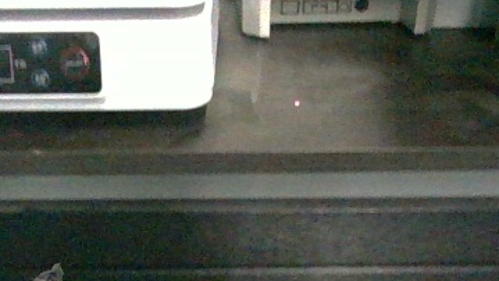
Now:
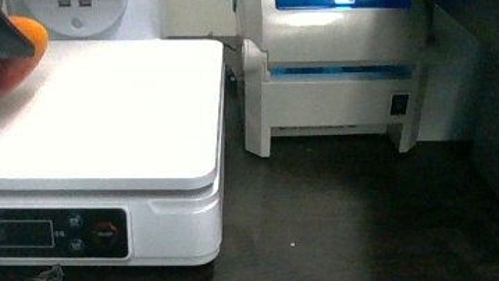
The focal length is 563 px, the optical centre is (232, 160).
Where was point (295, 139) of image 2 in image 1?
[297, 26]
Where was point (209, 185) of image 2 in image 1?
[198, 5]
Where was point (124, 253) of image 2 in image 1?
[97, 88]
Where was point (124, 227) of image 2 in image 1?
[96, 55]
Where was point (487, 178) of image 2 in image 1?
out of view
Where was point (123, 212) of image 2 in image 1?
[94, 36]
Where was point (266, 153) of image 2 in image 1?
[265, 32]
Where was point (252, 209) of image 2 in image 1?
[250, 79]
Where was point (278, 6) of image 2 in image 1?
out of view
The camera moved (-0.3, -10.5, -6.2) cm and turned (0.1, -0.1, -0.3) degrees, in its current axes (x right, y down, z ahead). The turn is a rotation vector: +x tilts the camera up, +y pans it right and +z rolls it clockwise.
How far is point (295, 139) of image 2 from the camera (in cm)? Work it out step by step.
Match in image 1: (297, 26)
Lens distortion: small
With the camera's turn undone = (297, 26) rotated by (-0.1, 0.1, 0.3) degrees = (299, 27)
Shift in y = 27 - 139 = -112 px
Pixels from centre = 27 - 160 = -133 px
Depth = (focal length * move down - pixels from centre * move ahead) / shift = (563 * (-10.5) - (-133) * (-6.2)) / (-112) = (-5911.5 - 824.6) / (-112) = -6736.1 / (-112) = 60.1 cm
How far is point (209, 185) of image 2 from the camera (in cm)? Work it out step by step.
Match in image 1: (198, 5)
Lens distortion: small
With the camera's turn undone = (198, 5) rotated by (-0.1, 0.1, 0.3) degrees = (200, 6)
Shift in y = 6 - 185 = -179 px
Pixels from centre = 6 - 160 = -154 px
Depth = (focal length * move down - pixels from centre * move ahead) / shift = (563 * (-10.5) - (-154) * (-6.2)) / (-179) = (-5911.5 - 954.8) / (-179) = -6866.3 / (-179) = 38.4 cm
